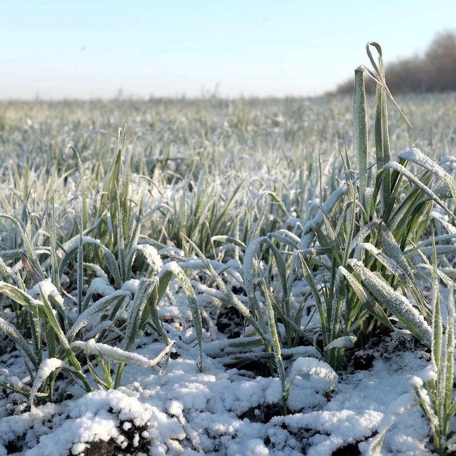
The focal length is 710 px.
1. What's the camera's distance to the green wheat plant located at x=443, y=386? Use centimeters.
51 centimeters
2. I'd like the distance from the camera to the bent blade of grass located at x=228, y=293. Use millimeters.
625 millimeters
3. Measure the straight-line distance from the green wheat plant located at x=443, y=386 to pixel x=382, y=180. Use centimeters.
20 centimeters
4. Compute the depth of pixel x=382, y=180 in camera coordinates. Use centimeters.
64 centimeters
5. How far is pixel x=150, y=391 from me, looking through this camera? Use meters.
0.60 meters
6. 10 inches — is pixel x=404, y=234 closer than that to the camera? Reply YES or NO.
NO
